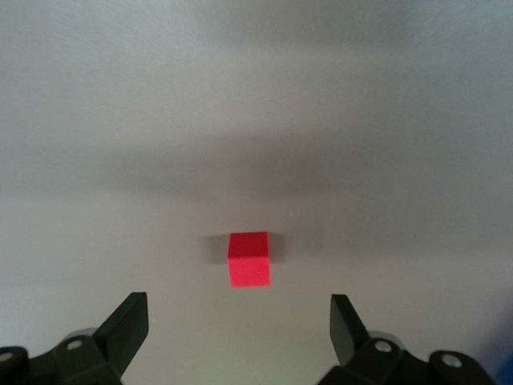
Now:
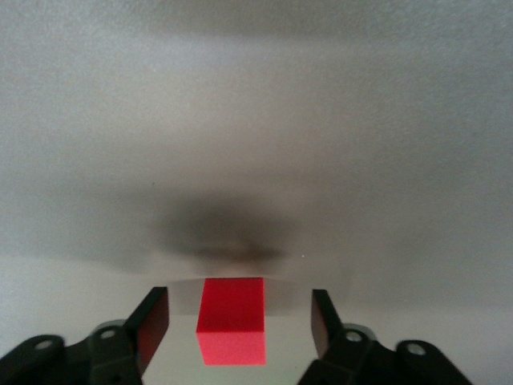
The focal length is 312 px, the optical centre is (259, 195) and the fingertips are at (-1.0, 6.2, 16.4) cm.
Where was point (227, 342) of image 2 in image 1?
[246, 265]
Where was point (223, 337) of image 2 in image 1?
[244, 262]
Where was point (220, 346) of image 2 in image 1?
[242, 269]
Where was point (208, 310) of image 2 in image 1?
[234, 246]
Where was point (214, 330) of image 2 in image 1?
[239, 256]
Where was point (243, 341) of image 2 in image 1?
[256, 264]
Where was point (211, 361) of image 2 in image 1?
[236, 281]
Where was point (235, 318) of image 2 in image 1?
[251, 250]
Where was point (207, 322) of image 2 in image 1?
[234, 252]
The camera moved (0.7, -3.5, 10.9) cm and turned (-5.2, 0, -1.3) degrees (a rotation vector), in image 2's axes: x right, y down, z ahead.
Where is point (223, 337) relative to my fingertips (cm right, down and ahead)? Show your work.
Match in image 1: (244, 262)
Lens distortion: small
Without the rotation = (244, 262) rotated by (5.2, 0, 1.3) degrees = (243, 233)
Disparity in y = 233 - 337 = -104 px
Pixels from centre = 233 - 195 = 38 px
Depth = (focal length * move down - pixels from centre * move ahead) / disparity = (312 * (-3.5) - 38 * 10.9) / (-104) = (-1092 - 414.2) / (-104) = -1506.2 / (-104) = 14.5 cm
Right of the camera = (x - centre x) * depth / focal length = (223 - 259) * 14.5 / 312 = -1.7 cm
Down from the camera = (y - centre y) * depth / focal length = (337 - 195) * 14.5 / 312 = 6.6 cm
From the fingertips = (right, down, depth) - fingertips = (-1.7, 6.6, 14.5) - (-1.0, 6.2, 16.4) = (-0.7, 0.4, -1.9) cm
Between the fingers? yes
